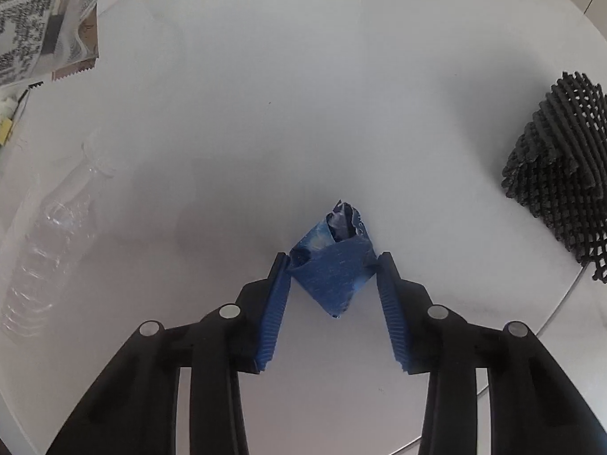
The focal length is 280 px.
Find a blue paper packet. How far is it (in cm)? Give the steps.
Pixel: (334, 257)
Edges: (311, 230), (364, 283)
Size in pixels = √((364 - 311)² + (283 - 230)²) = 75 px
Real size ≈ 3.3 cm
Distance from the camera = focal length · real size / size in pixels = 280 · 3.3 / 75 = 12.3 cm
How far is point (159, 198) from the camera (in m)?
0.14
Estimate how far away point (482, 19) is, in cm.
18.8
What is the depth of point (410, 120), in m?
0.15
